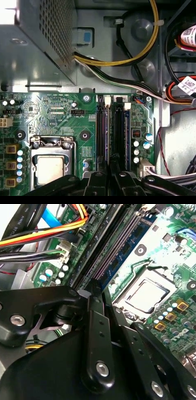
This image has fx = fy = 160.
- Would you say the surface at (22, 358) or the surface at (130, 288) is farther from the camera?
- the surface at (130, 288)
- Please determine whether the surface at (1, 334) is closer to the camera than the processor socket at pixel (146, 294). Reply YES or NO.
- YES
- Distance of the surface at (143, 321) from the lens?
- roughly 20.9 cm
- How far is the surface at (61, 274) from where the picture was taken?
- roughly 16.2 cm
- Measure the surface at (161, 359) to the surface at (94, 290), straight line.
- roughly 7.2 cm
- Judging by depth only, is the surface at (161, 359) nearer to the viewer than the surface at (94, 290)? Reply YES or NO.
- YES
